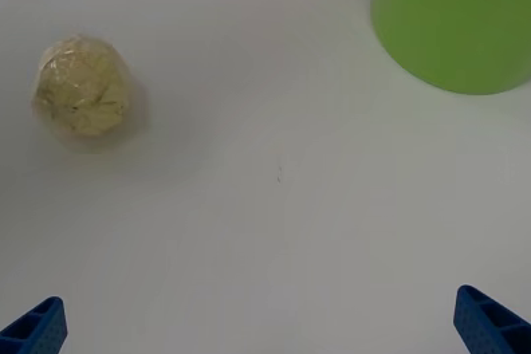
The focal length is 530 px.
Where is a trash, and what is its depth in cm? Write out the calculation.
Pixel: (85, 90)
Opposite edges: (70, 133), (100, 40)
Size in the image = sqrt((100 - 70)^2 + (133 - 40)^2) = 98 px
True size ≈ 6.4 cm
Distance = focal length * true size / size in the image = 530 * 6.4 / 98 = 34.6 cm
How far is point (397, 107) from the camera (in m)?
0.404
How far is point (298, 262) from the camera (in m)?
0.342
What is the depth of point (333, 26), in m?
0.437
